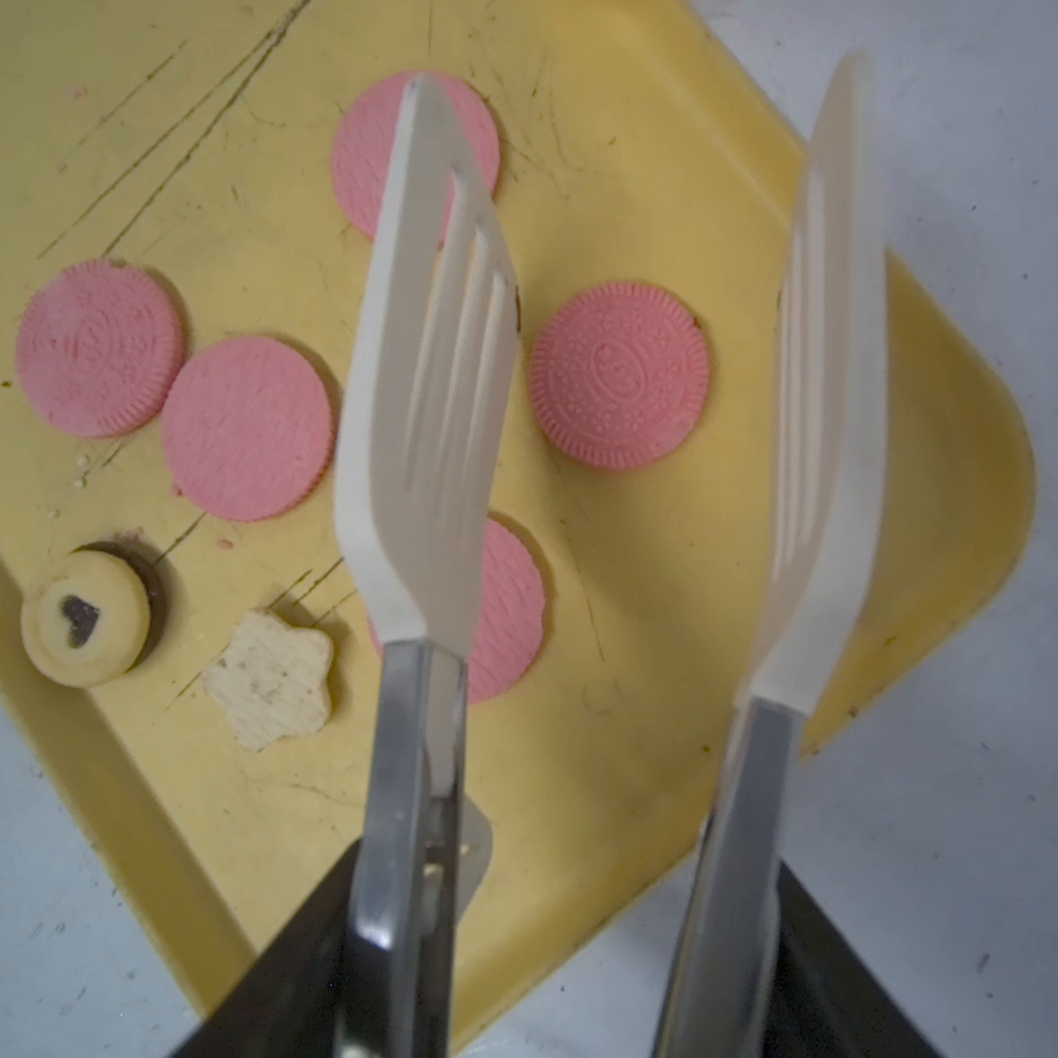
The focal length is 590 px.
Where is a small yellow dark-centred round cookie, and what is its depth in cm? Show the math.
Location: (84, 604)
Endpoints: (38, 668), (135, 571)
Span in pixels = sqrt((135 - 38)^2 + (668 - 571)^2) = 137 px
True span: about 3.1 cm
Depth = focal length * true span / span in pixels = 590 * 3.1 / 137 = 13.4 cm
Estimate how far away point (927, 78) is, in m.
0.15
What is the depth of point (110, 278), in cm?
15.0
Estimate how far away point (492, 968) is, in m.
0.14
